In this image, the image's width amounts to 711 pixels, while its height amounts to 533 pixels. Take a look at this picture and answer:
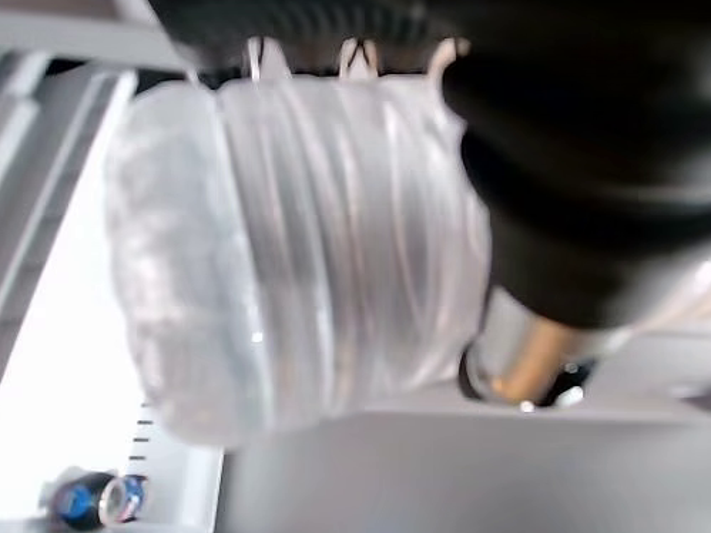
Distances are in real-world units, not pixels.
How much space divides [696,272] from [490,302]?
4.3cm

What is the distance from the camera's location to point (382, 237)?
102 millimetres

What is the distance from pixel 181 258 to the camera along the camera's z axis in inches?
3.99

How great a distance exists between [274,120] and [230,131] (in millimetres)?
10

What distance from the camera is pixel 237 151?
0.328 feet

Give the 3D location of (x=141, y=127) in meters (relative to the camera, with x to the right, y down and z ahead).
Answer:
(-0.046, -0.030, 0.103)

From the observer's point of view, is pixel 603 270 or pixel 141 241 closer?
pixel 603 270

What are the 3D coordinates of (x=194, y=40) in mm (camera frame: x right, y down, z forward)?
(-32, -44, 95)

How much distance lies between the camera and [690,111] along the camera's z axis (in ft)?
0.149

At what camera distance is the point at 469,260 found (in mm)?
102

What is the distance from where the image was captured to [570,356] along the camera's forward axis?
91 mm

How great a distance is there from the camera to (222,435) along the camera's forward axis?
109 mm

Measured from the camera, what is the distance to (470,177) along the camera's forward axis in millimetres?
77

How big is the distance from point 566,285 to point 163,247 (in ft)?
0.271

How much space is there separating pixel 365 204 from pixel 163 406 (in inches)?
2.55

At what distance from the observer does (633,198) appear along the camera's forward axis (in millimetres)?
56

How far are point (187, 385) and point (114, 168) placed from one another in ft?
0.168

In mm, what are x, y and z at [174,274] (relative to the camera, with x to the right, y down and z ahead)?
(-40, 2, 101)

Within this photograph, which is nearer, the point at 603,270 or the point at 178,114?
the point at 603,270
